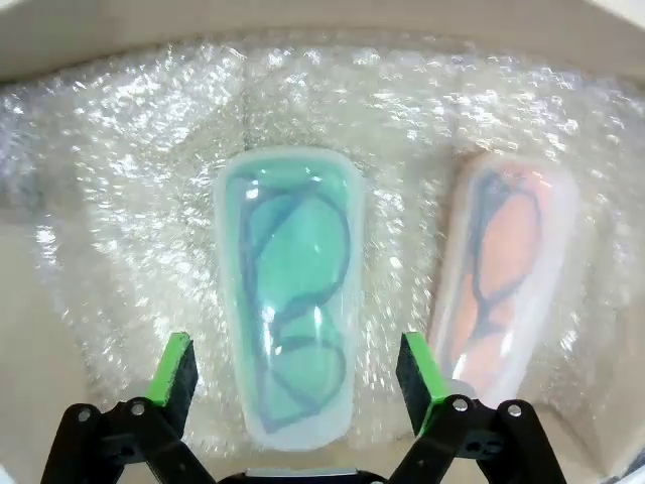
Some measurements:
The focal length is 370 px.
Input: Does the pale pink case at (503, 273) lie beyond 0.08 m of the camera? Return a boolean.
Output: true
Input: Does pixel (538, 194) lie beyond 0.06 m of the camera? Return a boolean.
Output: true
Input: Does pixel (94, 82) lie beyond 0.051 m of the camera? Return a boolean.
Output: true
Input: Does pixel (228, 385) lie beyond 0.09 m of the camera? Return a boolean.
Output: true
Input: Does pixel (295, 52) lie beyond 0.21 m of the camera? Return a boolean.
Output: false
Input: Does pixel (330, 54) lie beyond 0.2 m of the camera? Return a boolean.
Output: false
